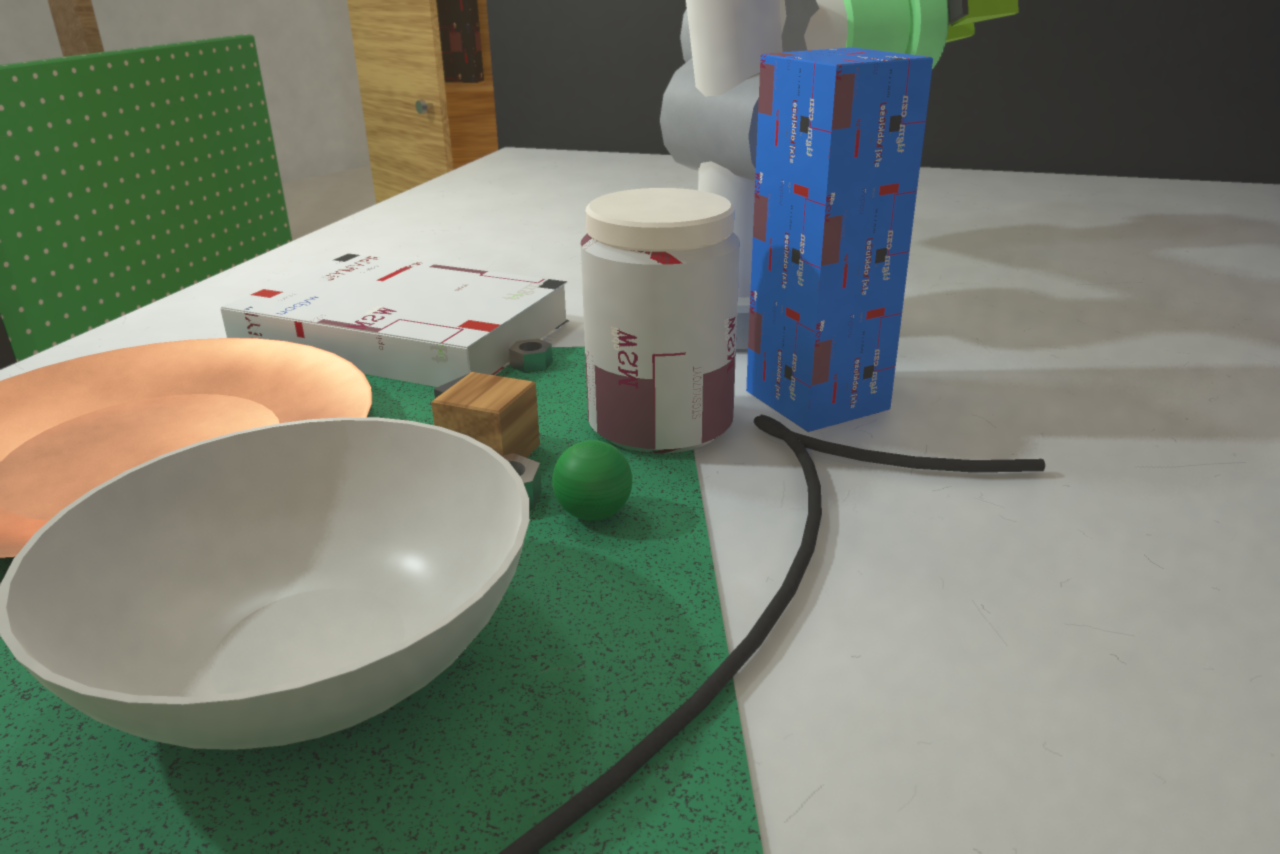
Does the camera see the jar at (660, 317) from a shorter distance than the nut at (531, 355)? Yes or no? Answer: yes
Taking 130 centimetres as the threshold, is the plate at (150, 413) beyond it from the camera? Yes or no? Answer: no
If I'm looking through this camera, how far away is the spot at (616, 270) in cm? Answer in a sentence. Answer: The camera is 48.0 centimetres from the spot at (616, 270).
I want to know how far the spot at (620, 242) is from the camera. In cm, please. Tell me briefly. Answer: 47.6 centimetres, roughly.
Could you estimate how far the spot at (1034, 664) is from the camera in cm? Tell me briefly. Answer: Close to 37.4 centimetres.
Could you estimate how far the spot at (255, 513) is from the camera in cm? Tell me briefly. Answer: Maybe 42.5 centimetres.
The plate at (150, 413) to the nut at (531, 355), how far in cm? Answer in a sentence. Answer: I'd say 23.8 centimetres.
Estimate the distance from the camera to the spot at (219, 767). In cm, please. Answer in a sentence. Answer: It's roughly 32.9 centimetres from the lens.
